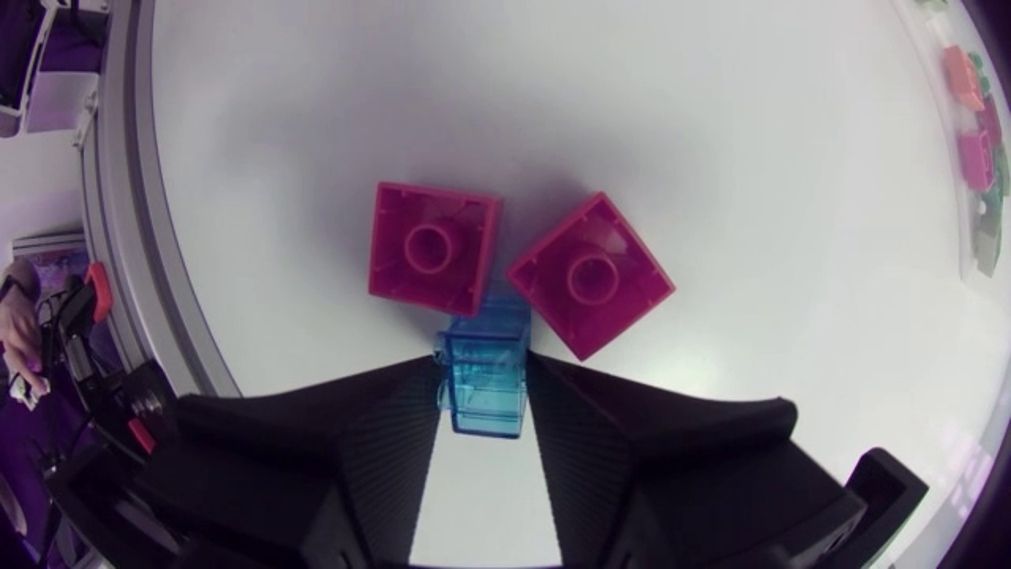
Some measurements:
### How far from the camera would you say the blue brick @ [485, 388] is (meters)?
About 0.089 meters.

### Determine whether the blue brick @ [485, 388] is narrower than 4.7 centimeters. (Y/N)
Y.

